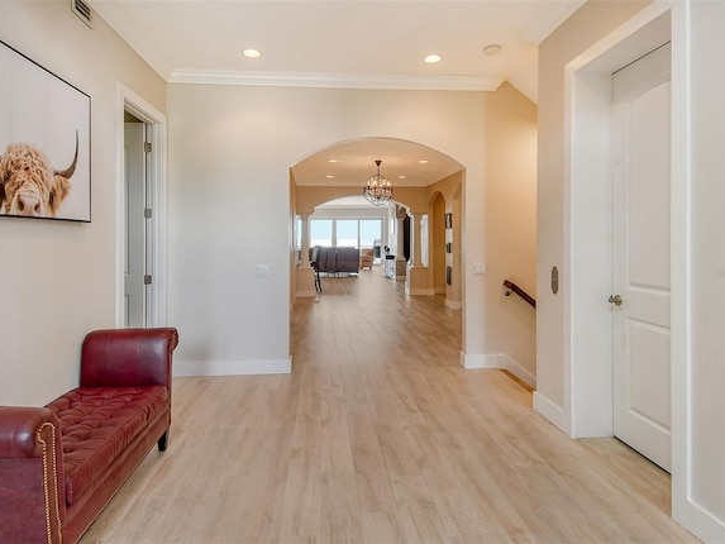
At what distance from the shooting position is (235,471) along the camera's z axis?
7.97 ft

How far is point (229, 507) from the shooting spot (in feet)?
6.86

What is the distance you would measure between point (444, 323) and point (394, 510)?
521 cm

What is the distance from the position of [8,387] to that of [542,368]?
10.8ft

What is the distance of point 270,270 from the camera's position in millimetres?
4254

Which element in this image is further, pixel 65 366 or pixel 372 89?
pixel 372 89

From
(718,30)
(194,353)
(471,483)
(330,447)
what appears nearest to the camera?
(718,30)

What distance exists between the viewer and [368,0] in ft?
9.47

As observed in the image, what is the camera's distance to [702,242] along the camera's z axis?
187 centimetres

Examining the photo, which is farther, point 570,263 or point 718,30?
point 570,263

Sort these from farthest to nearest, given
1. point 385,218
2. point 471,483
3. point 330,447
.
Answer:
point 385,218 → point 330,447 → point 471,483

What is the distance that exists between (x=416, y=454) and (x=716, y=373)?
155 centimetres

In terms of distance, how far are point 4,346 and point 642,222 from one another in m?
3.44

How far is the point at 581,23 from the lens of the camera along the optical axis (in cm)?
281

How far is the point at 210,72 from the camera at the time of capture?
405 cm

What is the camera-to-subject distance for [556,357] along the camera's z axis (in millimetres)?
3094

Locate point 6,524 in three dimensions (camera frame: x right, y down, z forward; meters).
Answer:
(-1.18, 0.84, 1.43)

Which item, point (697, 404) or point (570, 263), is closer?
point (697, 404)

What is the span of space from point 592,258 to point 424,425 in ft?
5.21

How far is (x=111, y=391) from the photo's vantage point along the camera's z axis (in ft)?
8.03

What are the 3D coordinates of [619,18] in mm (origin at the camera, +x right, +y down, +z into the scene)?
(1437, -1420, 2465)

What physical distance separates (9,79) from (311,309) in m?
6.76

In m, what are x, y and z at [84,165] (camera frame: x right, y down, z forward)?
(-1.66, -0.64, 2.59)
